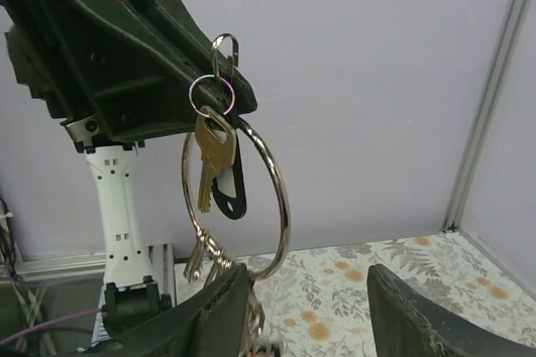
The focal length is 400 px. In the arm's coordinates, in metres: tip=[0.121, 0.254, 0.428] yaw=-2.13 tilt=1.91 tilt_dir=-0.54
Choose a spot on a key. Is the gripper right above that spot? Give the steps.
Key: at (218, 148)
Spot straight below the gripper: below the picture
Error right in the picture: about -0.039 m
Error up in the picture: about 0.034 m
Picture right, in the arm's axes = (cos(yaw), sin(yaw)) = (cos(-2.13), sin(-2.13)) = (-0.531, -0.848)
Picture up, in the arm's axes = (-sin(yaw), cos(yaw)) = (0.848, -0.531)
Move = error right * picture right + error up * picture up = -0.039 * (-0.531, -0.848) + 0.034 * (0.848, -0.531) = (0.050, 0.015) m
New position = tip + move = (0.121, 0.254) + (0.050, 0.015) = (0.171, 0.269) m
Length of the move = sqrt(0.050^2 + 0.015^2) = 0.052 m
Lined up (within 0.02 m)? 0.052 >= 0.02, so no
